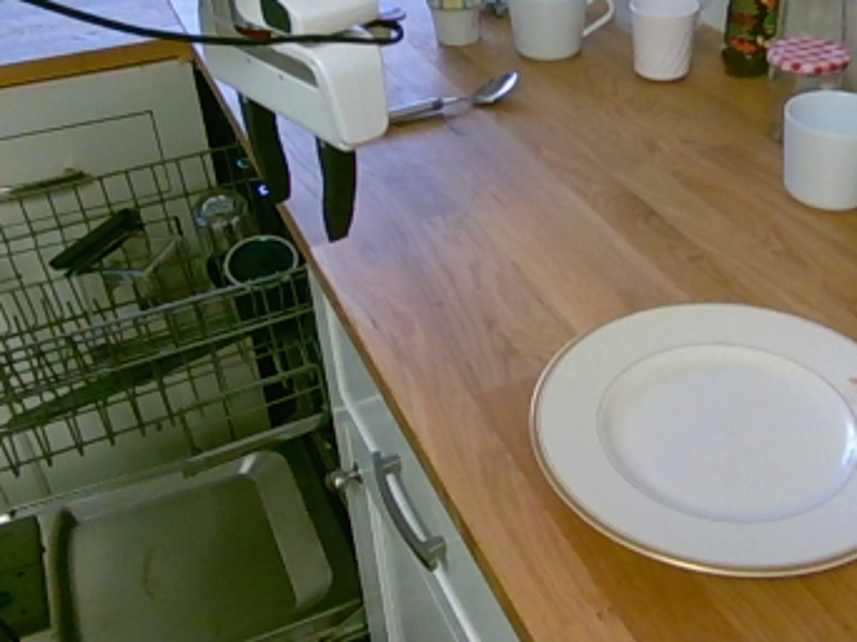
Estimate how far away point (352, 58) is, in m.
0.637
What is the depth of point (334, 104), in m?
0.638
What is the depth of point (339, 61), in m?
0.631
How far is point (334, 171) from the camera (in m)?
0.705
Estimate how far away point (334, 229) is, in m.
0.738
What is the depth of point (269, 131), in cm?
76.6
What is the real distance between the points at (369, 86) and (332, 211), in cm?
12.0
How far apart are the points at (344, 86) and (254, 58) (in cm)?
11.2
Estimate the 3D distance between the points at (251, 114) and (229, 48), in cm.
5.5
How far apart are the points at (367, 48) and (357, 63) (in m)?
0.014
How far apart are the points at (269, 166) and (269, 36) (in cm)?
14.3
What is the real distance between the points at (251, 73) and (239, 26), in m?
0.047
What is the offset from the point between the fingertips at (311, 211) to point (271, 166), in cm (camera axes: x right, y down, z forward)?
-3.3, -3.7, 0.3
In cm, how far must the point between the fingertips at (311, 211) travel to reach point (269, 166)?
5.1
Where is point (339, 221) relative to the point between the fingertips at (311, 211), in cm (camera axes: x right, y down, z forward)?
3.2, 1.0, -3.9
